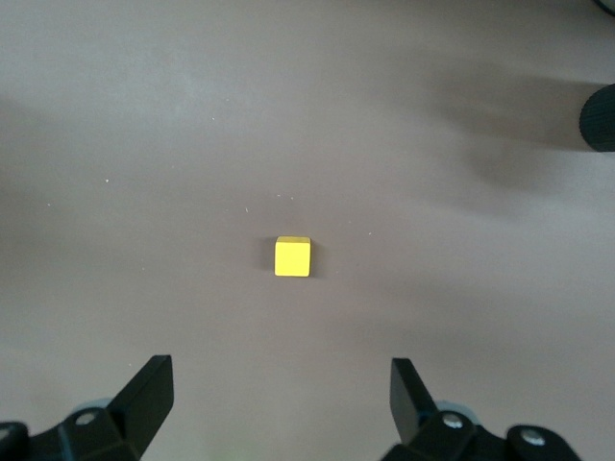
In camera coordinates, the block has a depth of 0.532 metres.
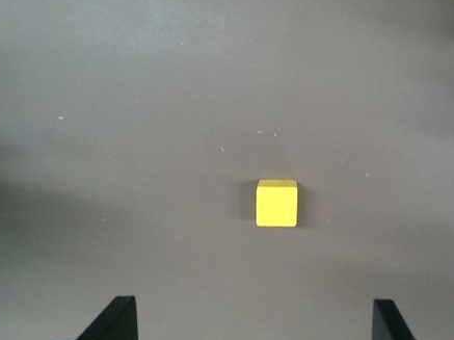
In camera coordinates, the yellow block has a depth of 0.485 metres.
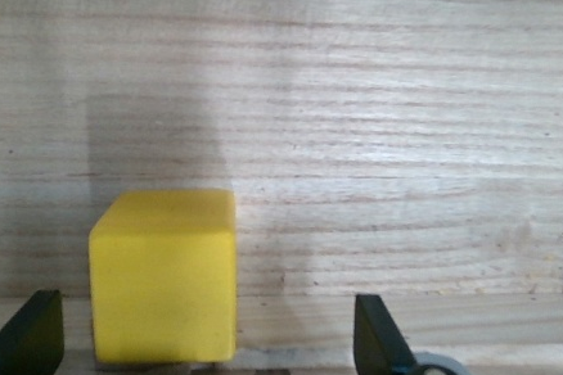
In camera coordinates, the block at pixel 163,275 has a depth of 0.164 metres.
